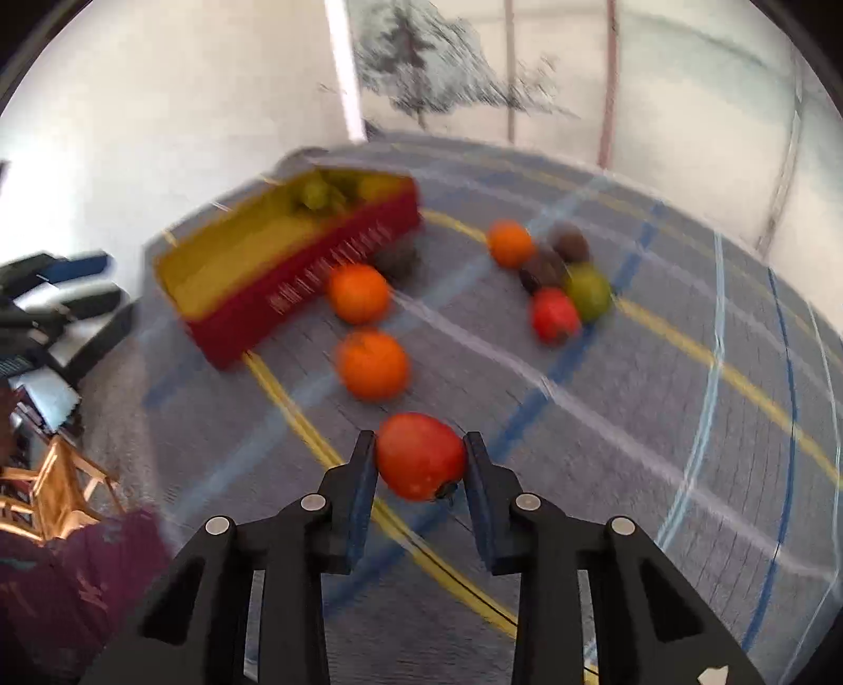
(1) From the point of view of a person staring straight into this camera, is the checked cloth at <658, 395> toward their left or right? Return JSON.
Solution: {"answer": "left"}
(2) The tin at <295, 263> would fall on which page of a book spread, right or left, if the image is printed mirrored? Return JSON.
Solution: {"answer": "right"}
